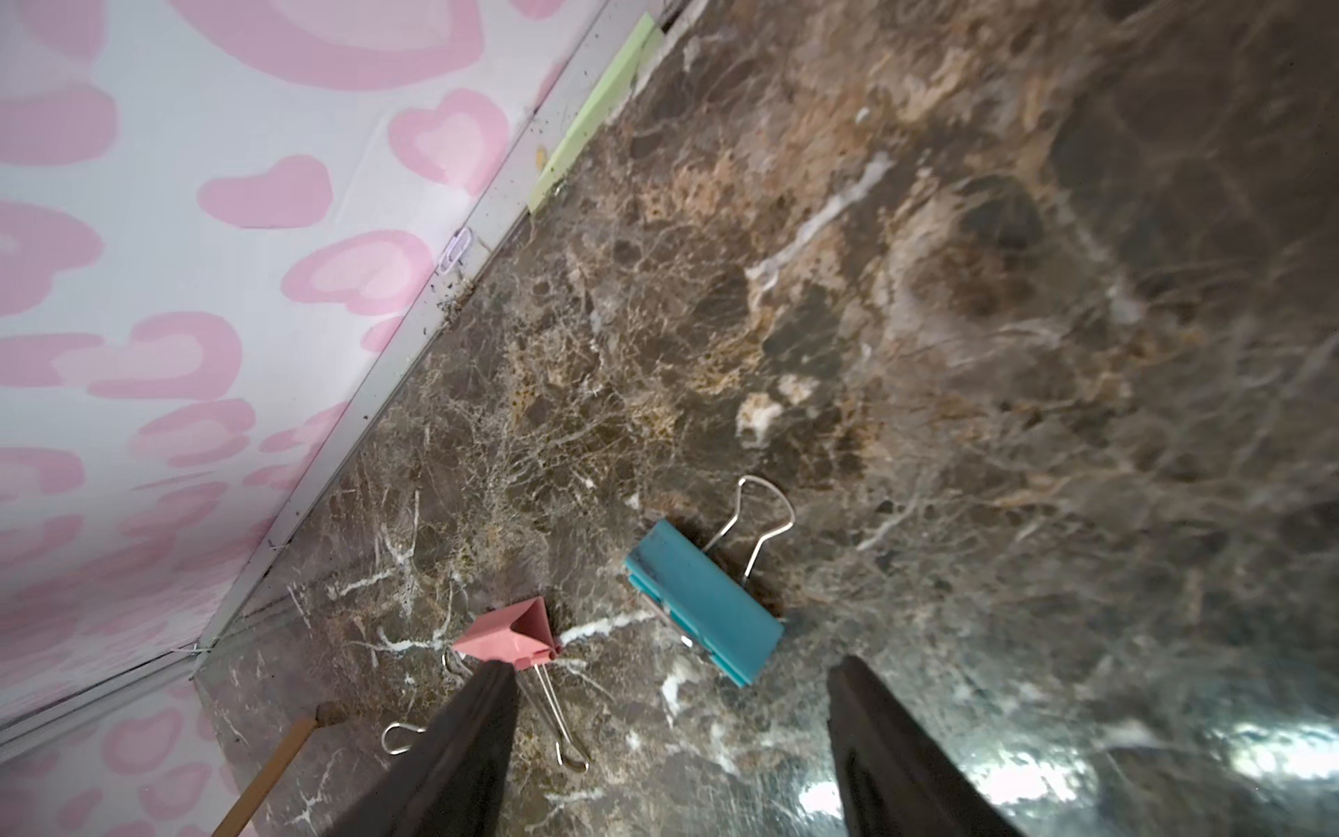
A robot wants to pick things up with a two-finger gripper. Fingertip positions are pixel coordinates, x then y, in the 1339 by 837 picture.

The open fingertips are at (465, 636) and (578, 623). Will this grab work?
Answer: Yes

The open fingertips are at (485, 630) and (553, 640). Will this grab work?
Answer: No

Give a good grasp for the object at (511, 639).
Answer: [[496, 584], [538, 685]]

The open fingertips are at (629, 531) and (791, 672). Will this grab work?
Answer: Yes

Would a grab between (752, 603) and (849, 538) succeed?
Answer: No

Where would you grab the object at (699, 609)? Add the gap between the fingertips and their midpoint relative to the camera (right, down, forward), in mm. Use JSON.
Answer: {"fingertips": [[628, 515], [794, 679]], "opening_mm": 72, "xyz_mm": [14, 54, 157]}

